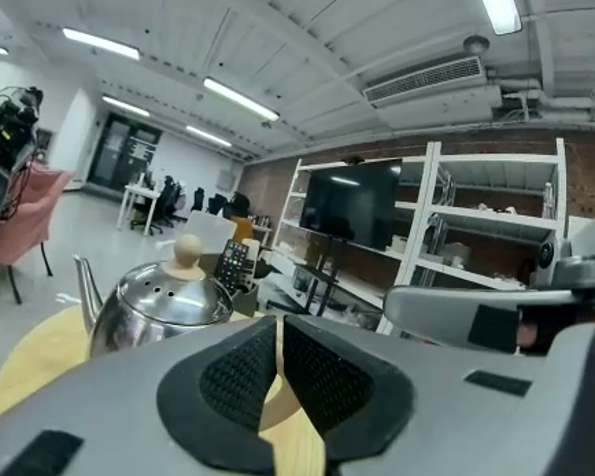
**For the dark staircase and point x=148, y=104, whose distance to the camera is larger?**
not in frame

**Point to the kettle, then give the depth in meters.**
x=161, y=302, 0.13 m

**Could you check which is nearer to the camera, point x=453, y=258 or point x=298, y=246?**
point x=453, y=258

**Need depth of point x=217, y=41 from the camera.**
1.79 m

